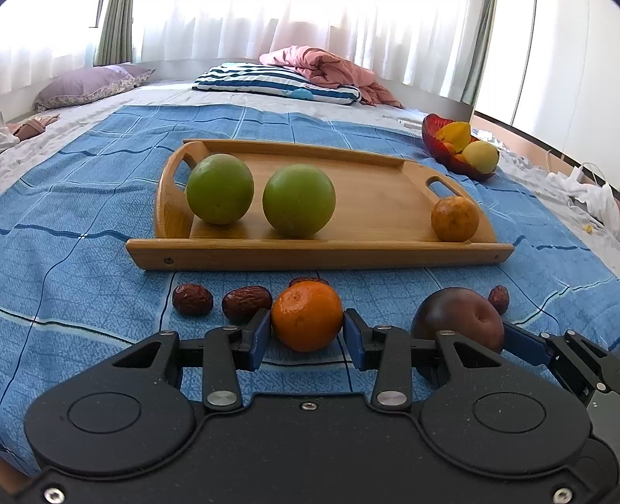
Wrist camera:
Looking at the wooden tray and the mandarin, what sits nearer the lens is the mandarin.
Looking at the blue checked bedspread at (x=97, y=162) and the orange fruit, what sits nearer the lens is the orange fruit.
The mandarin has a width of 0.035 m.
